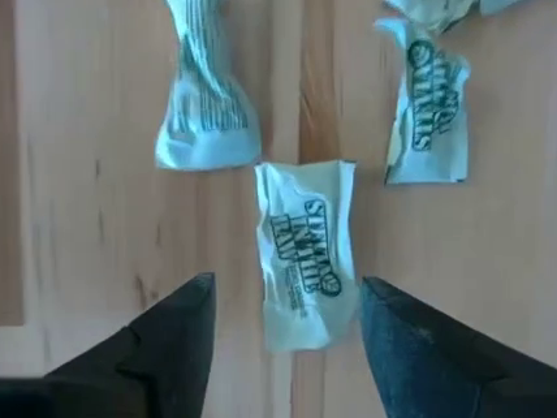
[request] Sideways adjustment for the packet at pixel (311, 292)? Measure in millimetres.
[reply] Right by 8 mm
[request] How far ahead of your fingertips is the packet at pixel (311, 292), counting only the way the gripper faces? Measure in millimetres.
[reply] Around 24 mm
